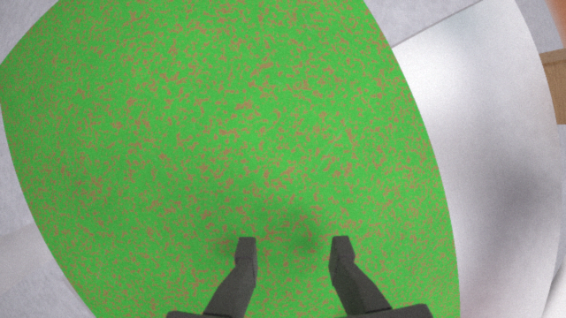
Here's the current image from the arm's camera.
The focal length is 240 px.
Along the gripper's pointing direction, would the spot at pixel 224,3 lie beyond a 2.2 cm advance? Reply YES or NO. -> YES
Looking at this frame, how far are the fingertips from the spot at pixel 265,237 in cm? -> It's 2.0 cm.
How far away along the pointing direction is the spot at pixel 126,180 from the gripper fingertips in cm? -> Approximately 0.9 cm.
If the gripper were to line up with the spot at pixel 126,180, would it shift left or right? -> Left, that's it.
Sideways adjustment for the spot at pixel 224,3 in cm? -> 4.3 cm left, roughly.
